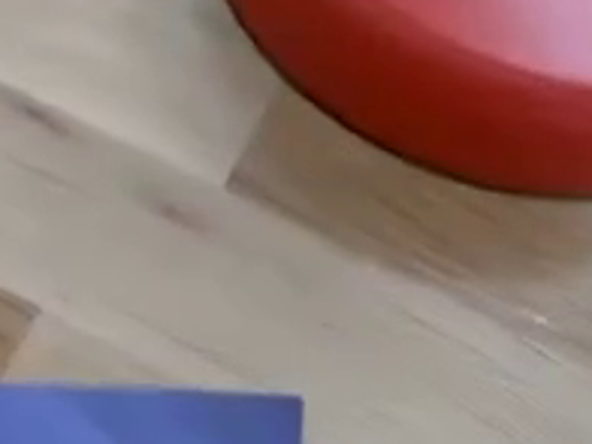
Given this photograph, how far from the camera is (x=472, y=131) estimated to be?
8.54 inches

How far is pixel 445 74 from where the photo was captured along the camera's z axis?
21.2 cm

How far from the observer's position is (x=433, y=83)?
0.698ft

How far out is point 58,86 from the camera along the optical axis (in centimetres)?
21.2

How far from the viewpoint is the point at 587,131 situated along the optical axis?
21.8cm

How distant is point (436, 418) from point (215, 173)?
0.220 ft

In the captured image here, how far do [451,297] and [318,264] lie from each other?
2.8 cm

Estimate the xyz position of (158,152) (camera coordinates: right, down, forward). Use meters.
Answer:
(-0.030, -0.015, 0.210)

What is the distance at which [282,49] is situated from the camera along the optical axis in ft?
0.743

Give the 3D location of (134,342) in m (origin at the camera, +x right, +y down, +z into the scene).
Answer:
(-0.031, 0.023, 0.185)

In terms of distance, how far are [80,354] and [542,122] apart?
10.4cm

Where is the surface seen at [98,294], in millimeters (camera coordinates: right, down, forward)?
(-39, 14, 189)

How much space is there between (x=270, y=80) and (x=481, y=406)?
0.278 feet

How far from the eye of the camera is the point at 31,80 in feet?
0.693

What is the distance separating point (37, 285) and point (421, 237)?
0.081 meters

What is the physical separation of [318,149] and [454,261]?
1.47 inches

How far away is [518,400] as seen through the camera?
0.202 m

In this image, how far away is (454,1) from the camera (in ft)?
0.709
